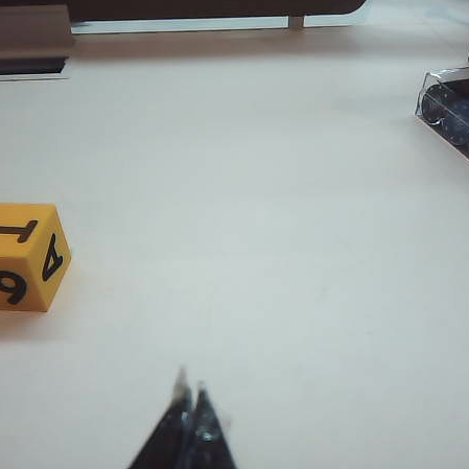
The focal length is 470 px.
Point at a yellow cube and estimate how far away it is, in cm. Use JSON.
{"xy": [6, 257], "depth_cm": 27.8}
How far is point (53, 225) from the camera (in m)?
0.314
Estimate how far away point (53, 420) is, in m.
0.253
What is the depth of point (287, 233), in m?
0.368
